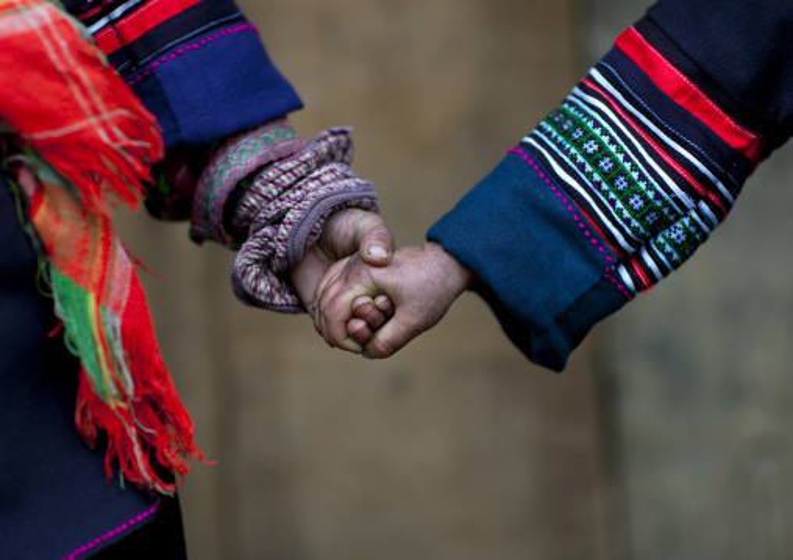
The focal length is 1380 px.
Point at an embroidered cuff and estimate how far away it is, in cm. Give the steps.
Pixel: (600, 200)
Opposite edges: (494, 309), (703, 94)
Size in the image = sqrt((703 - 494)**2 + (309 - 94)**2) = 300 px
Actual size ~ 19.0 cm
Depth = focal length * actual size / size in the image = 1380 * 19.0 / 300 = 87.4 cm
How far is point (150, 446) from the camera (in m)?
0.823
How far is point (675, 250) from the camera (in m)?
0.879
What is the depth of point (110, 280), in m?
0.790
